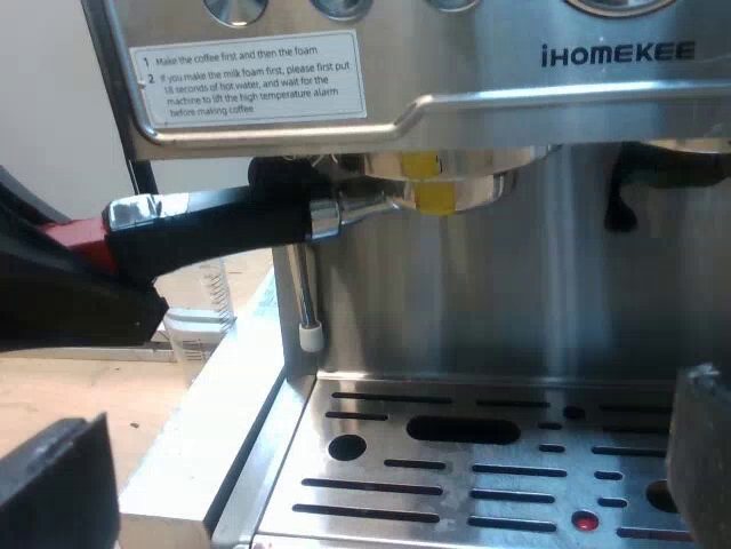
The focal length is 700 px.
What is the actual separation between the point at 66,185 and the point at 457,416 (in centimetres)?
112.4

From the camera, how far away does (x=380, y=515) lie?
309mm

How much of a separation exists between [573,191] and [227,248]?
0.162 m

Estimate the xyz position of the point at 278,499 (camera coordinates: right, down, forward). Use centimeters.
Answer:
(-4.5, 9.8, 32.3)

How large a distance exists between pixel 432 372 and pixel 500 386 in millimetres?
38

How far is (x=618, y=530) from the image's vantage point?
292 millimetres

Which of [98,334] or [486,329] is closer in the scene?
[98,334]

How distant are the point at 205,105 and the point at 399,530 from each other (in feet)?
0.629

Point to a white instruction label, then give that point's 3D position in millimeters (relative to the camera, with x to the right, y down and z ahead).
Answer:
[251, 79], at (-37, -62, 209)

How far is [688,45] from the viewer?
7.27 inches

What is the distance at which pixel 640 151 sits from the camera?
29.6 centimetres

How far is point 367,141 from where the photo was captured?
0.698 feet

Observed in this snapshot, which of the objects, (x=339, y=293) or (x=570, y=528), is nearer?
(x=570, y=528)

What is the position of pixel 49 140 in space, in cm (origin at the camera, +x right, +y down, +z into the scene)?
(-56.9, -25.7, 122.9)

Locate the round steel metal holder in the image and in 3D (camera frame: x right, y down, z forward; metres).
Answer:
[452, 189], at (0.029, -0.037, 0.262)

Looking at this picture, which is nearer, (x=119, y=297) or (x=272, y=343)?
(x=119, y=297)

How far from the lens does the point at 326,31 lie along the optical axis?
0.199 metres

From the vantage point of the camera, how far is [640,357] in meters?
0.362

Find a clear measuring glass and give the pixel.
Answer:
(207, 303)

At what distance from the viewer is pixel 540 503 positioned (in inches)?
12.06
